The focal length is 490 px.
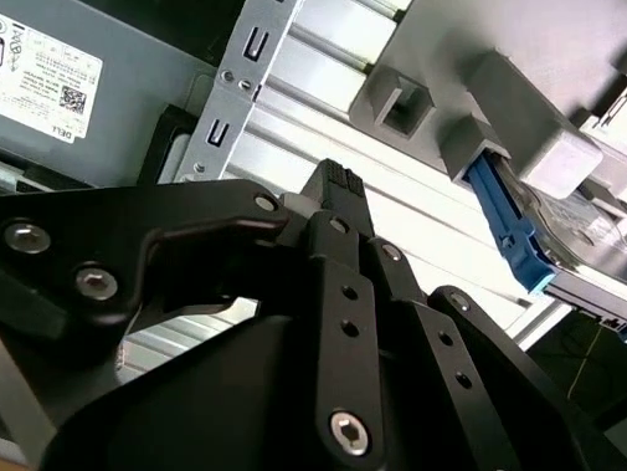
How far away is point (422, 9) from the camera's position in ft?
1.030

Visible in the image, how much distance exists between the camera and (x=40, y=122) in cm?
20.5

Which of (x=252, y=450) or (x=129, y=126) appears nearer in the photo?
(x=252, y=450)

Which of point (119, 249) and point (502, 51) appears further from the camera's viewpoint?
point (502, 51)

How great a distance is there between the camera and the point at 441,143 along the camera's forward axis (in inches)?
14.46

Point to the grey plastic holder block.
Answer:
(535, 127)

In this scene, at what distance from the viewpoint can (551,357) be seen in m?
1.631

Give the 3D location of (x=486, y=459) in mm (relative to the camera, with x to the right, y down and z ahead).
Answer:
(24, 31, 70)

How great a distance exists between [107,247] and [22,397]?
25mm

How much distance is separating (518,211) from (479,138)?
0.072 meters

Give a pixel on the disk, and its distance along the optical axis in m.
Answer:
[584, 257], 0.254 m

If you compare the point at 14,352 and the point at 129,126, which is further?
the point at 129,126

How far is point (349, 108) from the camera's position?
0.358 metres

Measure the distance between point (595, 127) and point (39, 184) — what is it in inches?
13.57

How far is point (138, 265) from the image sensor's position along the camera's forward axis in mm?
79

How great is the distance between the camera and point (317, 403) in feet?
0.217

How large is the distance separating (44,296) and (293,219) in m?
0.068

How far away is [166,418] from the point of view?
2.50 inches

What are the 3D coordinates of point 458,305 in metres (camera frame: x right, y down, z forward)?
(0.035, 0.017, 0.120)
